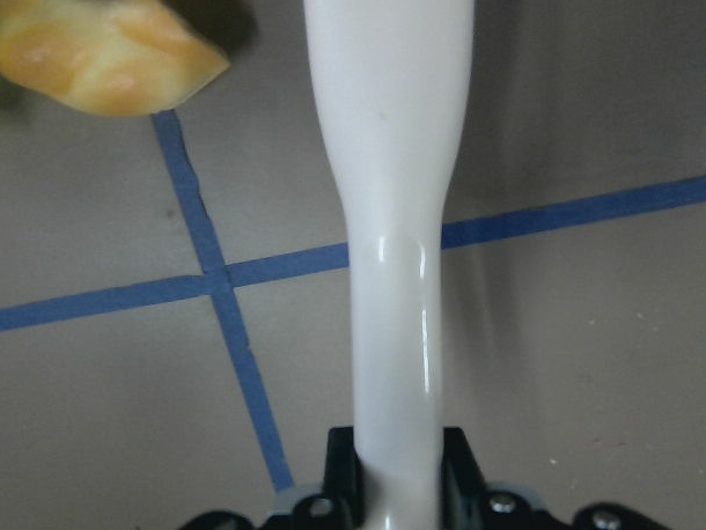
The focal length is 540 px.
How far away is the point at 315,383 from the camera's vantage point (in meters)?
0.230

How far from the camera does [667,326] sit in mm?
214

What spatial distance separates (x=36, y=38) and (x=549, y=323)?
204 millimetres

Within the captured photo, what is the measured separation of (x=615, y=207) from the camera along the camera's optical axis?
7.76 inches

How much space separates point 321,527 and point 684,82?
0.591 feet

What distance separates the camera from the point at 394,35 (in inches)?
4.74

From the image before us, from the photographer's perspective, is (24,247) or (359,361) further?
(24,247)

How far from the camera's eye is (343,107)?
12.6cm

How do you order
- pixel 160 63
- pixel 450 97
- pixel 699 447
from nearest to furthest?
pixel 450 97 < pixel 160 63 < pixel 699 447

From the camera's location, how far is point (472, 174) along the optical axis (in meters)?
0.195

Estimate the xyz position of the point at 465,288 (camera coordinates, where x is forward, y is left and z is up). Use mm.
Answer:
(211, -44, -9)

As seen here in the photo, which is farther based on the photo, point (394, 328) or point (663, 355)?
point (663, 355)

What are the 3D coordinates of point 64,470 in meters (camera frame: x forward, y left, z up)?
(0.254, 0.137, -0.098)

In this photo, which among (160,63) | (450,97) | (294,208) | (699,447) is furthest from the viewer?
(699,447)

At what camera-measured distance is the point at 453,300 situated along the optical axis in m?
0.213

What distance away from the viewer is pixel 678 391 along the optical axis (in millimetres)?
224

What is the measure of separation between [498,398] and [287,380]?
9.0cm

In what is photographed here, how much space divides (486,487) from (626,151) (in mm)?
131

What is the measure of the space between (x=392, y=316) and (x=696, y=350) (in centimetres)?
15.8

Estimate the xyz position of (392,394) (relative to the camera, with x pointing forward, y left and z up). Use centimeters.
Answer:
(13.0, -1.0, -3.1)

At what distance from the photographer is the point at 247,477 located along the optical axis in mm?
251

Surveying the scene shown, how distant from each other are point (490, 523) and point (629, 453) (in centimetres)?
16.4

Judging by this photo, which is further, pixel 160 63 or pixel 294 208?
pixel 294 208
